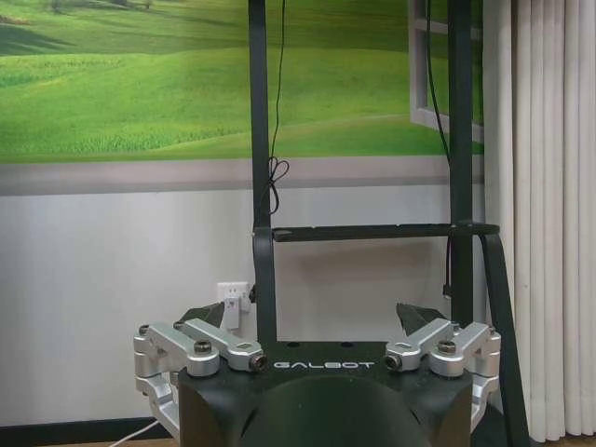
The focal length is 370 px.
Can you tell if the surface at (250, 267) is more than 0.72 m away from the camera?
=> Yes.
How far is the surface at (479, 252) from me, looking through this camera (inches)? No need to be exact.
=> That's 39 in.
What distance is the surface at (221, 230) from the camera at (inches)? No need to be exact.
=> Looks like 40 in.
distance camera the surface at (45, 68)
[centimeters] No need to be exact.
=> It's roughly 96 cm from the lens.
